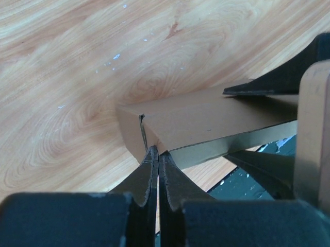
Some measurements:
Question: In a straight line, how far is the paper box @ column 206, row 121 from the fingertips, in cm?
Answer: 4.1

